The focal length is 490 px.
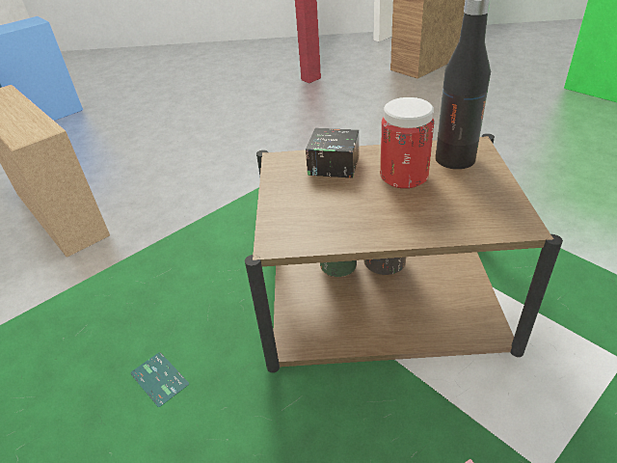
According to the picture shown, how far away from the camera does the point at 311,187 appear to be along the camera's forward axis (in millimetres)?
716

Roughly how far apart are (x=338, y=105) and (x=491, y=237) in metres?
2.339

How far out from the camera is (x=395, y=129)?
64.1 centimetres

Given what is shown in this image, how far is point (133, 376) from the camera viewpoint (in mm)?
749

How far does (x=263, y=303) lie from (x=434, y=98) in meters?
2.457

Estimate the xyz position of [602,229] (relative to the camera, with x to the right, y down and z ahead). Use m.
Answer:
(1.114, -0.009, 1.853)

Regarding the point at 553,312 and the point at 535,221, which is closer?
the point at 535,221

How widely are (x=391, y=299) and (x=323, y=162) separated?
0.264 meters

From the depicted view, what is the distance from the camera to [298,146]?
249.5 cm

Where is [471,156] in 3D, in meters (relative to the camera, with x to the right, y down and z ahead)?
(0.240, -0.110, 0.718)

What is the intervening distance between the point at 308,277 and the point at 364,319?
137 mm

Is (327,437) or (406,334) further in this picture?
(406,334)

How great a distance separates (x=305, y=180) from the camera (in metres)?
0.731

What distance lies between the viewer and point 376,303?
81.3cm

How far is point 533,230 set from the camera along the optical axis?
610mm

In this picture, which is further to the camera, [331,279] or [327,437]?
[331,279]

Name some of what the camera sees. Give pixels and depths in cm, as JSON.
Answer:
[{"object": "box", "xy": [333, 152], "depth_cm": 70.6}, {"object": "card", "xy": [159, 379], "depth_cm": 74.2}, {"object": "jar", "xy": [406, 142], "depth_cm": 64.4}, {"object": "bottle", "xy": [465, 92], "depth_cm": 65.1}]

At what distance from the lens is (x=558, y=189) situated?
2.062 m
